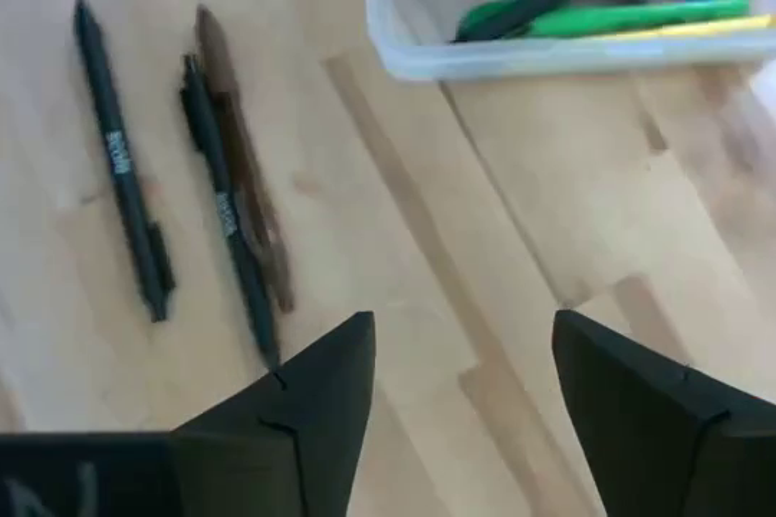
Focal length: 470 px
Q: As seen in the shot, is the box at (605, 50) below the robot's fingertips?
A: no
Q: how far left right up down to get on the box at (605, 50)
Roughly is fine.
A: right 2 in, up 3 in
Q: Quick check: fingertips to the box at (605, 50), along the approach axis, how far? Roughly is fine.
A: 5 in
